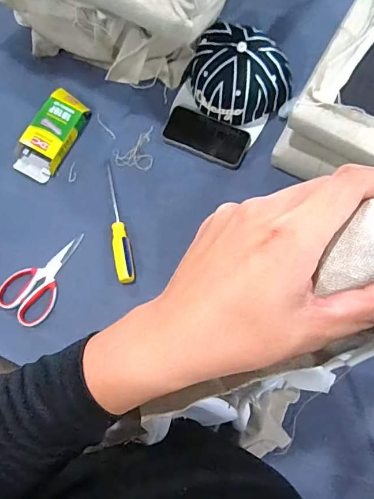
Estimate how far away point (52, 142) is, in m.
0.792
